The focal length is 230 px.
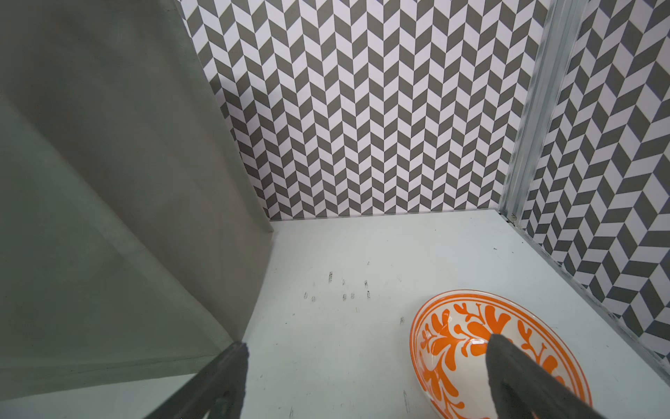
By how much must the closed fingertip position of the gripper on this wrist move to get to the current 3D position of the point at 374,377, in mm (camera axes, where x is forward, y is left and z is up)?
(132, -21, -93)

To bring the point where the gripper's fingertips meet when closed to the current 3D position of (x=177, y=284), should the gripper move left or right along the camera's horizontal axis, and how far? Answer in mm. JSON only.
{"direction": "left", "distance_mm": 143}

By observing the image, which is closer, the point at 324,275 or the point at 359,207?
the point at 324,275

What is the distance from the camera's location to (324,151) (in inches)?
18.20

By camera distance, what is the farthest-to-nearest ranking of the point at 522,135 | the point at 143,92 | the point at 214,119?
the point at 522,135, the point at 214,119, the point at 143,92

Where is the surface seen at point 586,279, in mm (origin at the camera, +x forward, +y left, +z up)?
(362, -369, -89)

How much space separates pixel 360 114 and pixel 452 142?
0.610 ft

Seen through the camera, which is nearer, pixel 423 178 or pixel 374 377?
pixel 374 377

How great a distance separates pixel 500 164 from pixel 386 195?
23.5cm

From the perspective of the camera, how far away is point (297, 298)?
1.030 ft

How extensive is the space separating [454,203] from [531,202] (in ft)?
0.458

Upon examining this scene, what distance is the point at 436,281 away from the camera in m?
0.330

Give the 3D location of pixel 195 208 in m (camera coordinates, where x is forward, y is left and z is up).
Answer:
(0.230, 0.150, 0.008)

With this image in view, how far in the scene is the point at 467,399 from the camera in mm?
196

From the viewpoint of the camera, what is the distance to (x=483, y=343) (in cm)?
22.4

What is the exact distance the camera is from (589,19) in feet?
1.096

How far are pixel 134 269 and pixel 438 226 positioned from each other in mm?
429

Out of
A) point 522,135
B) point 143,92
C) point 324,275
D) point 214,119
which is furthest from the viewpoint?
point 522,135

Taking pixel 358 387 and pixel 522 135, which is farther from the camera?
pixel 522 135

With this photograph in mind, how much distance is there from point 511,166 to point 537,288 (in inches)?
10.43

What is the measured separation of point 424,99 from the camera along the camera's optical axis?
42.2 cm

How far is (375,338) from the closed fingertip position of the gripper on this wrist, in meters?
0.184

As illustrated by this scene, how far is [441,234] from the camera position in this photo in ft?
1.395

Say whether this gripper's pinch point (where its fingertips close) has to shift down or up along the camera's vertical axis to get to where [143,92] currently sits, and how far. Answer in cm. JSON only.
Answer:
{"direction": "up", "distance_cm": 15.1}

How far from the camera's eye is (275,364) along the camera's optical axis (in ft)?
0.786

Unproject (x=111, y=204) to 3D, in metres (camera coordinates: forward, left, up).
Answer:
(0.153, 0.155, 0.008)

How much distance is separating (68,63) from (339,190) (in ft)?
1.264
